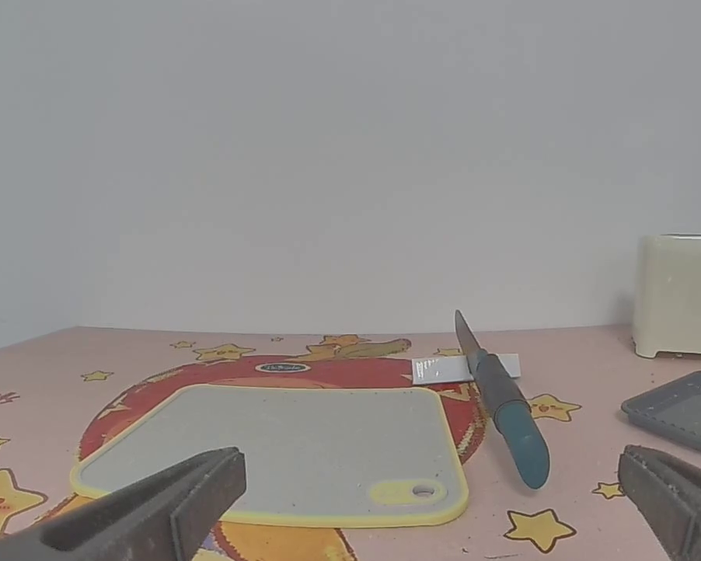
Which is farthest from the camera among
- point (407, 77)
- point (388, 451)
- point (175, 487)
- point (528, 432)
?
point (407, 77)

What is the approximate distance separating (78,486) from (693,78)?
1.029m

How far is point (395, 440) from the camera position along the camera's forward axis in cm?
29.0

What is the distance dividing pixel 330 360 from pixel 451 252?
261 millimetres

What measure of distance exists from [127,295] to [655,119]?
39.20 inches

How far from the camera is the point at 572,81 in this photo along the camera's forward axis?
22.91 inches

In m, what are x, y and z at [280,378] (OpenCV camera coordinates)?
(-0.079, 0.108, 0.449)

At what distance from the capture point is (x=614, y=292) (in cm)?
60.5

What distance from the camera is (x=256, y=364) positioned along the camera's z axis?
1.640ft

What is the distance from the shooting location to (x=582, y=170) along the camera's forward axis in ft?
1.950

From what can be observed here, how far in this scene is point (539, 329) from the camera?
2.040ft

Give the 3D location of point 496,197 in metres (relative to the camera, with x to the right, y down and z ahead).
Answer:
(0.232, -0.133, 0.612)

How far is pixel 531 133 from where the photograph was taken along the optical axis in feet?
1.961

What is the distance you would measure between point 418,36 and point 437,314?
464mm

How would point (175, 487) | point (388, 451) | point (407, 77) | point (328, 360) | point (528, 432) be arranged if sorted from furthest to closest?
1. point (407, 77)
2. point (328, 360)
3. point (388, 451)
4. point (528, 432)
5. point (175, 487)

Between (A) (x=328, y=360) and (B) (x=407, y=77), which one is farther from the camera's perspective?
(B) (x=407, y=77)

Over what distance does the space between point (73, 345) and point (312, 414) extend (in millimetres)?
444

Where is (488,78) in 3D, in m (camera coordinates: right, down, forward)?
(0.220, -0.337, 0.596)

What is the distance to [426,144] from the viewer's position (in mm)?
615

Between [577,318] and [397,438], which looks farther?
[577,318]

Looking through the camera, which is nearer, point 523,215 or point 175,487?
point 175,487

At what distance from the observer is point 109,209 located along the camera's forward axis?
2.194 feet

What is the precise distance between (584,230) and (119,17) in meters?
0.932
